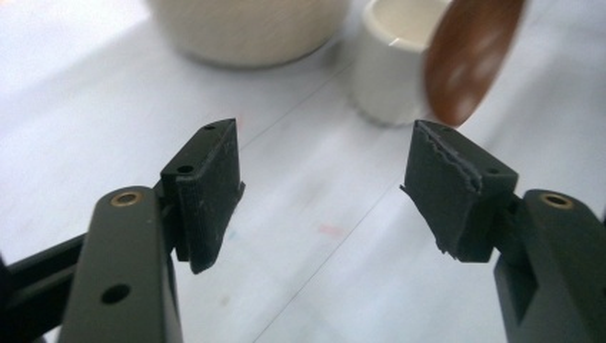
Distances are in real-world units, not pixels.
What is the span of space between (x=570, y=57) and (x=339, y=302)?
0.294m

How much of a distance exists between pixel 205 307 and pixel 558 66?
33.1 centimetres

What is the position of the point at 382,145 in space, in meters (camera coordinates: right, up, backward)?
(0.056, 0.019, -0.219)

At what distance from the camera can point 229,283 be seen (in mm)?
169

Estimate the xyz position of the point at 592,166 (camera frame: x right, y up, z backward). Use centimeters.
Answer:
(19.9, 0.4, -21.1)

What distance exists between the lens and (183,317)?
159mm

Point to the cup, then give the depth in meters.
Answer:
[389,70], 0.182 meters

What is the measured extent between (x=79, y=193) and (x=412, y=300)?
0.210 m

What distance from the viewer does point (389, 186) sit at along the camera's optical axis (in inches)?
7.94

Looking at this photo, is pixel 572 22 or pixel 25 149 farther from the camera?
pixel 572 22

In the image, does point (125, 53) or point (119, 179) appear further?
point (125, 53)

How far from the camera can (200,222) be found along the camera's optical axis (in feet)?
0.256

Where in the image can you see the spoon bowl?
(469,57)

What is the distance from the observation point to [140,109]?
0.233 m

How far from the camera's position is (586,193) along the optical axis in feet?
0.659

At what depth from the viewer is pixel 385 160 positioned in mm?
213

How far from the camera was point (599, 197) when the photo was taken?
0.654 feet
